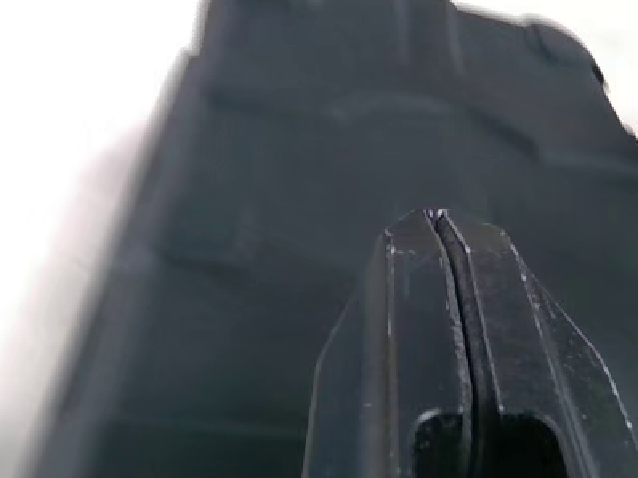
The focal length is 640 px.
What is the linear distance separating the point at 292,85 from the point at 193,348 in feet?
0.258

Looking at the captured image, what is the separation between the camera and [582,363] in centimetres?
6.0

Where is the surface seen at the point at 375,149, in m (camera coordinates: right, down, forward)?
(0.014, -0.022, 0.153)

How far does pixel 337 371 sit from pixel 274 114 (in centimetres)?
10.2

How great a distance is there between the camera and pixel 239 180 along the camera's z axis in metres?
0.139

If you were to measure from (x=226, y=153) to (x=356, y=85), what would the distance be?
0.045m

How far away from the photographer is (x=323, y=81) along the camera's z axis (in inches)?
6.55

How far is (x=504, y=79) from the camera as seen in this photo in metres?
0.184

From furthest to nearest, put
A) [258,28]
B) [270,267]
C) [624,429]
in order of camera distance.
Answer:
1. [258,28]
2. [270,267]
3. [624,429]

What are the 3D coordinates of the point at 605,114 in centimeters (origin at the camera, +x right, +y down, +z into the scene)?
(8.4, -3.6, 17.7)

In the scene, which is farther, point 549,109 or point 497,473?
point 549,109

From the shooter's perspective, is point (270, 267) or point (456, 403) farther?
point (270, 267)

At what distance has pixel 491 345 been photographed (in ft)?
0.199

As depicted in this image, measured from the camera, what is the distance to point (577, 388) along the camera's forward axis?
5.8cm

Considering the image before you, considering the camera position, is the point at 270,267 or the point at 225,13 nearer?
the point at 270,267

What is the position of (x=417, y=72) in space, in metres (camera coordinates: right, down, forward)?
(0.028, -0.048, 0.178)

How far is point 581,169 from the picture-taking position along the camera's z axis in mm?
163

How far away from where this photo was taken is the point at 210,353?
11.1 cm

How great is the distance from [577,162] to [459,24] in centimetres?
6.4

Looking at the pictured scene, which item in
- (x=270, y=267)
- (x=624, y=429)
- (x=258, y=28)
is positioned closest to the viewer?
(x=624, y=429)

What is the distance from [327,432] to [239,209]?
81 millimetres

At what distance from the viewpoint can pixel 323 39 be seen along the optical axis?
179 mm

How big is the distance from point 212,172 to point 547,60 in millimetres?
118
